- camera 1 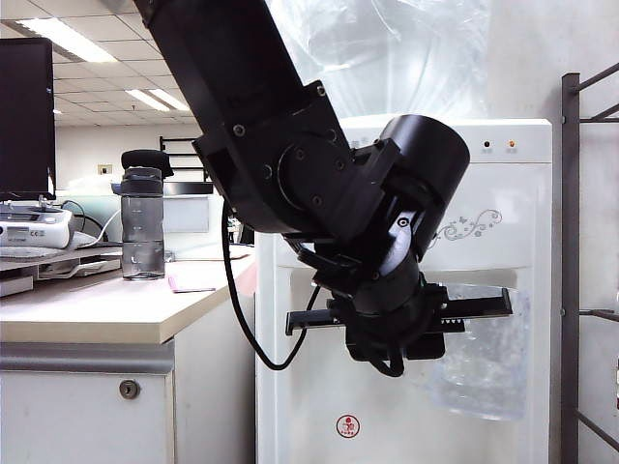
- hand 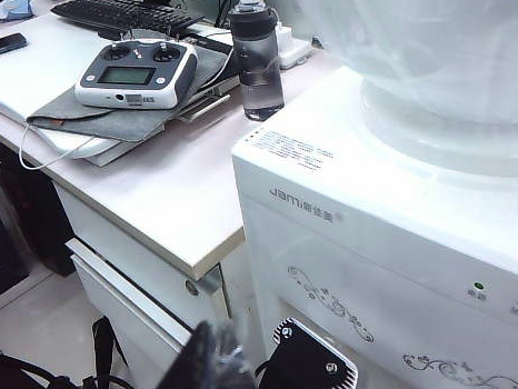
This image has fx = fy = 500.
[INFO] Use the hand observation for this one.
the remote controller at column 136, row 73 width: 17.7 centimetres
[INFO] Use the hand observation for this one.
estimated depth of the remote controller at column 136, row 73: 79.8 centimetres
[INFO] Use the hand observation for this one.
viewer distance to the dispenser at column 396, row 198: 33.1 centimetres
